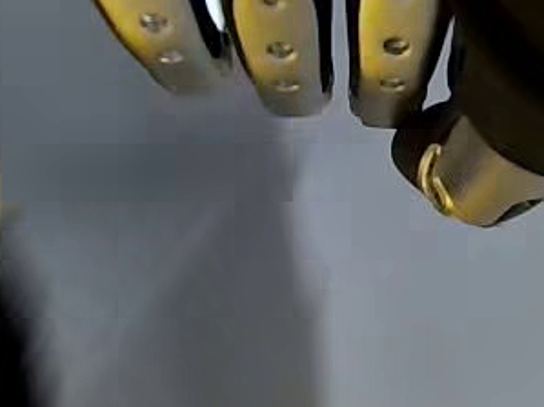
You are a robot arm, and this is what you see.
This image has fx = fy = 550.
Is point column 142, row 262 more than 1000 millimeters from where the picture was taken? no
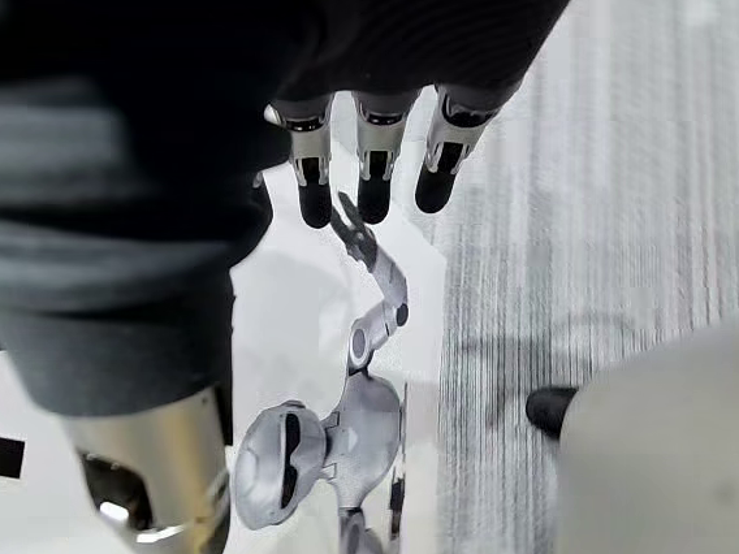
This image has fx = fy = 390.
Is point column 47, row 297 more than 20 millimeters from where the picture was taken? yes
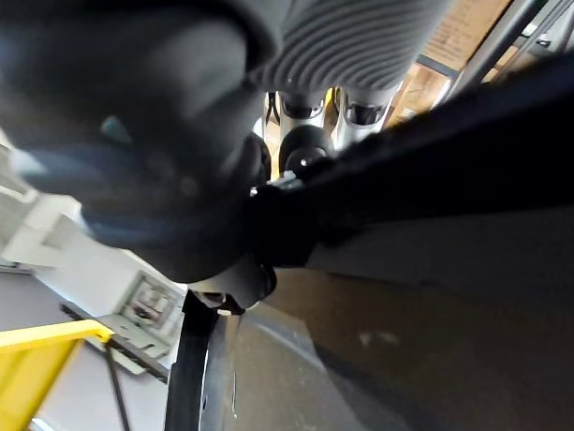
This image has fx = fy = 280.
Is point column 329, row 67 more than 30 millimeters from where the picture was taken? yes
